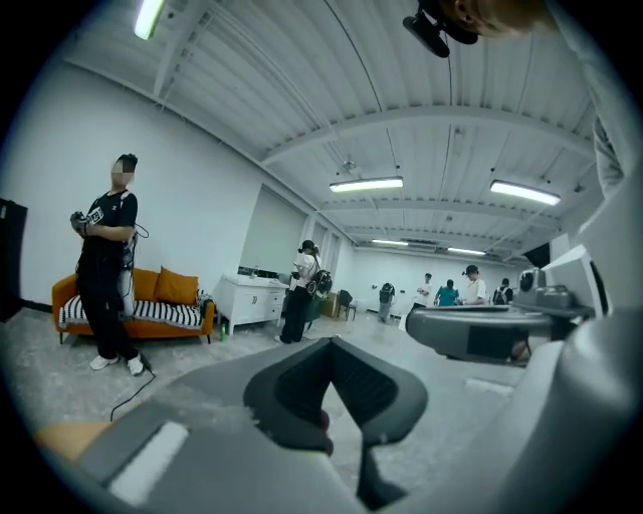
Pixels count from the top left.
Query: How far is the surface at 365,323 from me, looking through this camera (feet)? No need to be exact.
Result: 13 feet.
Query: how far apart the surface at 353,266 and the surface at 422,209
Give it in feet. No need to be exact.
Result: 11 feet.
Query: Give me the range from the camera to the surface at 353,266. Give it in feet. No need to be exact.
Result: 19 feet.
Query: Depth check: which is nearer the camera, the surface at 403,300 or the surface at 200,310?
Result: The surface at 200,310.
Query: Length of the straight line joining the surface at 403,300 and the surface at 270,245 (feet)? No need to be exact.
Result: 15 feet.
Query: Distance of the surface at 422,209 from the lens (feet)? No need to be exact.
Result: 8 feet.
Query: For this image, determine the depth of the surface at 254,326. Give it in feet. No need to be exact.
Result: 7 feet.
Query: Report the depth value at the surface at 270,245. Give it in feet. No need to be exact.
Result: 10 feet.
